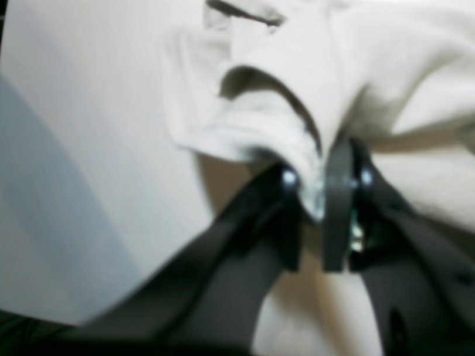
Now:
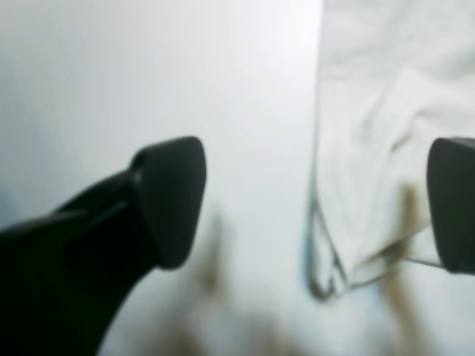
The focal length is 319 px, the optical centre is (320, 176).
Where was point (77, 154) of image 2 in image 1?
[121, 125]
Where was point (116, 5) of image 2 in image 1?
[152, 12]
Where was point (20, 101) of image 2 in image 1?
[81, 86]
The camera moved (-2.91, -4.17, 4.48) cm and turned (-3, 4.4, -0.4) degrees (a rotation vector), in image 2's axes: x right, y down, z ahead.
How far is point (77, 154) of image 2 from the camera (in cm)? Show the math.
Match in image 1: (121, 125)
Lens distortion: small
Without the rotation = (121, 125) rotated by (3, -4.4, 0.4) degrees = (83, 103)
Parallax in y = 103 - 154 = -51 px
Pixels from centre = 103 - 176 = -73 px
Depth = (focal length * move down - pixels from centre * move ahead) / parallax = (319 * (-4.17) - (-73) * 4.48) / (-51) = (-1330.23 - (-327.04)) / (-51) = -1003.19 / (-51) = 19.7 cm
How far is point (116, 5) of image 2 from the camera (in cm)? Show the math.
Match in image 1: (152, 12)
Lens distortion: small
Without the rotation = (152, 12) rotated by (3, -4.4, 0.4) degrees = (115, -19)
Parallax in y = -19 - 5 = -24 px
Pixels from centre = -19 - 176 = -195 px
Depth = (focal length * move down - pixels from centre * move ahead) / parallax = (319 * (-4.17) - (-195) * 4.48) / (-24) = (-1330.23 - (-873.6)) / (-24) = -456.63 / (-24) = 19.0 cm
